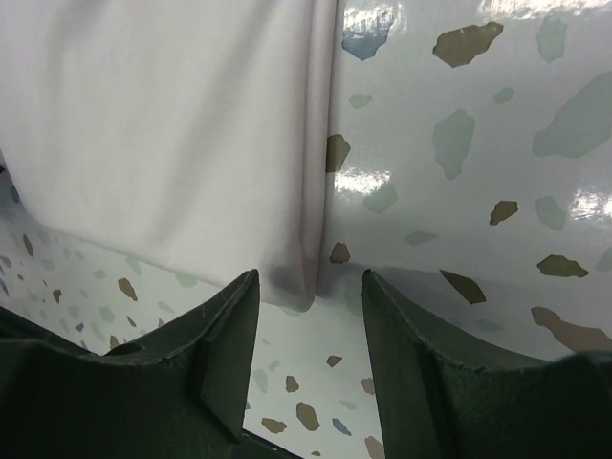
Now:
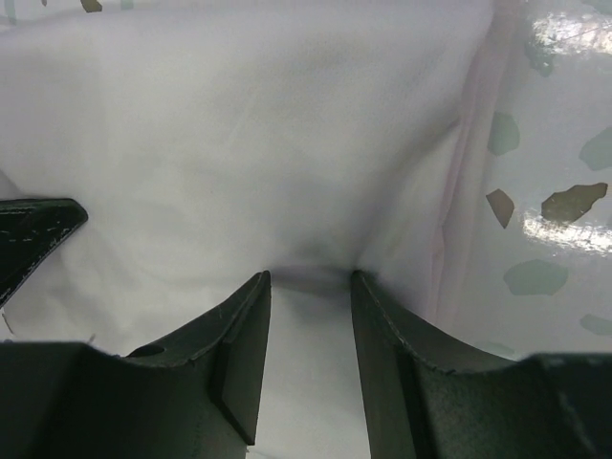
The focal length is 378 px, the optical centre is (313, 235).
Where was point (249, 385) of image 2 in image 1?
on the gripper
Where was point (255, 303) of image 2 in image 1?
on the gripper
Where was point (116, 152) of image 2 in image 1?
out of view
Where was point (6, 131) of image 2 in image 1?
out of view
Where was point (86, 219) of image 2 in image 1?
out of view
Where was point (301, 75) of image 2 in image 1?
out of view
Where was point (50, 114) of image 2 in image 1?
out of view
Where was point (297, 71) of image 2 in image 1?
out of view
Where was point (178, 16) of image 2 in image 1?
out of view
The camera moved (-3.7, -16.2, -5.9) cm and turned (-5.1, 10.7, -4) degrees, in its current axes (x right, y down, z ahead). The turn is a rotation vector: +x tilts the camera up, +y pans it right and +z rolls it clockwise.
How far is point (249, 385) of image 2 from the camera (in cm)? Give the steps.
Match in image 1: it moves with the camera, so can't triangulate
Depth ≈ 9.8 cm
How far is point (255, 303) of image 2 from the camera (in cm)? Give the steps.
Match in image 1: it moves with the camera, so can't triangulate
Depth ≈ 10.9 cm
